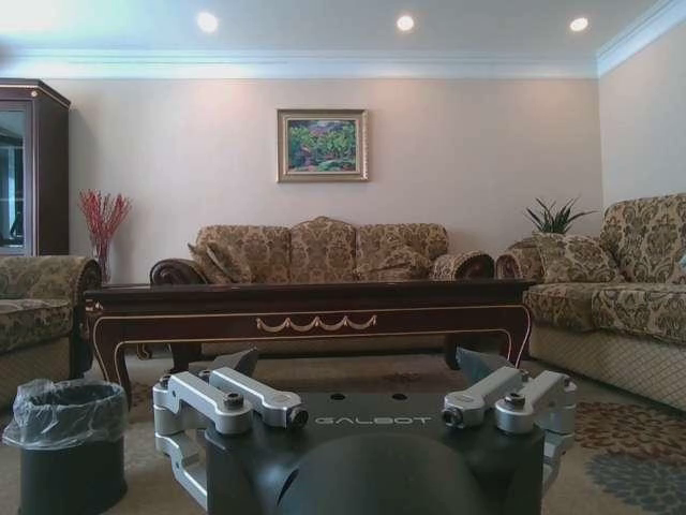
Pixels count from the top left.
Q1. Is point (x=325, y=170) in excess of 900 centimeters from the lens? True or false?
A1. False.

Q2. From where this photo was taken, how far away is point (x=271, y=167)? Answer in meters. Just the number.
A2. 3.676

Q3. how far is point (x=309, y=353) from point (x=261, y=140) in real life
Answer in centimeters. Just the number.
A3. 197.1

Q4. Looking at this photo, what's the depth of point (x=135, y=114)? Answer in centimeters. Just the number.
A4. 362.7

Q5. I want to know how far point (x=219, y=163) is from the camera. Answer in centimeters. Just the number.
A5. 365.3

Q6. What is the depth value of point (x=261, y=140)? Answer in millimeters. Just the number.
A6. 3681

